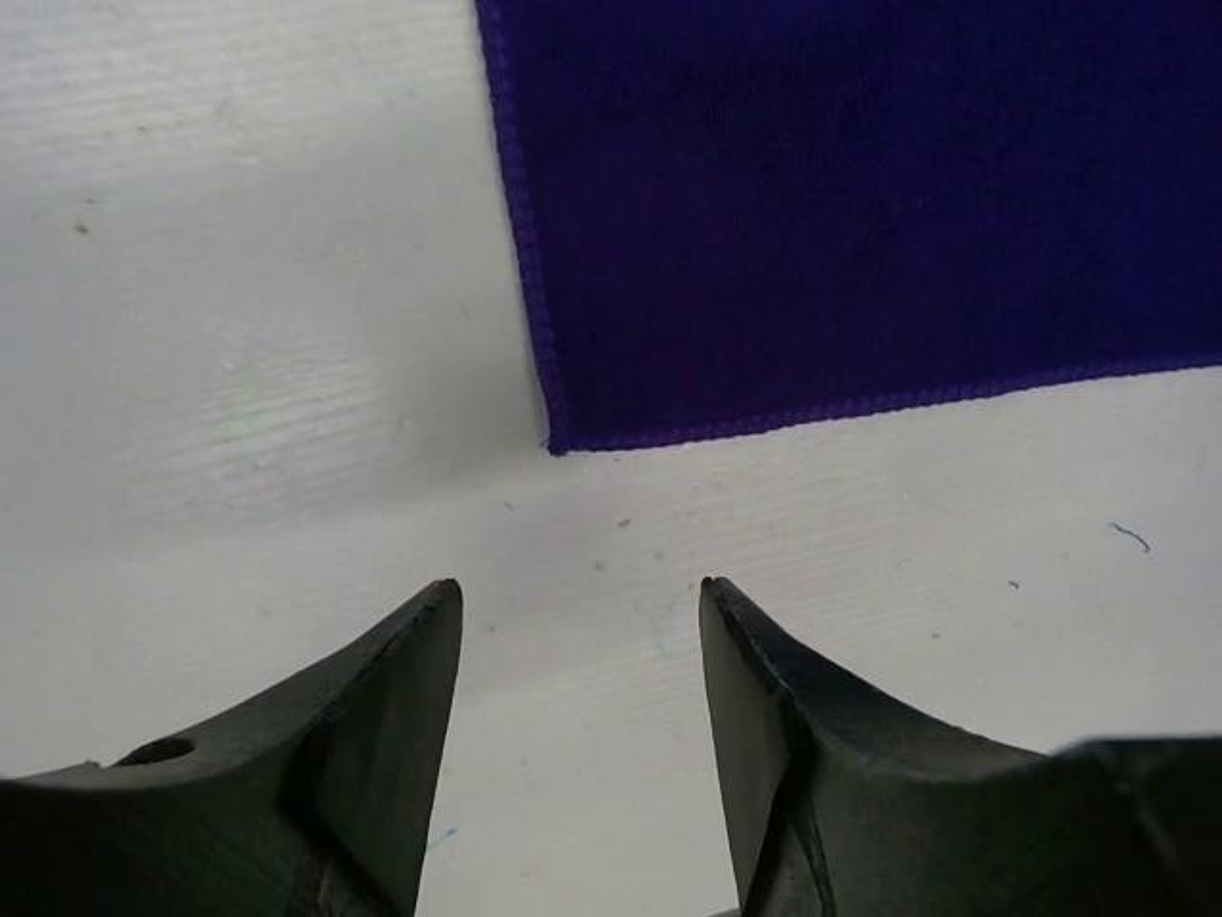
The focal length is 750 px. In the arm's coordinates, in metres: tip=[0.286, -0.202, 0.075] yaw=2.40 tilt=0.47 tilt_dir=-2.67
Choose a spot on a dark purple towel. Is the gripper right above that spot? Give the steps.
Dark purple towel: at (795, 211)
Where the gripper would land: (551, 467)
Error right in the image ≈ 0.062 m
Error up in the image ≈ 0.067 m
Image right, in the arm's axes = (cos(yaw), sin(yaw)) = (cos(2.40), sin(2.40)) = (-0.737, 0.675)
Image up, in the arm's axes = (-sin(yaw), cos(yaw)) = (-0.675, -0.737)
Move = error right × image right + error up × image up = 0.062 × (-0.737, 0.675) + 0.067 × (-0.675, -0.737) = (-0.091, -0.008) m
New position = tip + move = (0.286, -0.202) + (-0.091, -0.008) = (0.195, -0.210) m
Distance to move = √((-0.091)² + (-0.008)²) = 0.091 m
Lined up (within 0.02 m)? 0.091 ≥ 0.02, so no
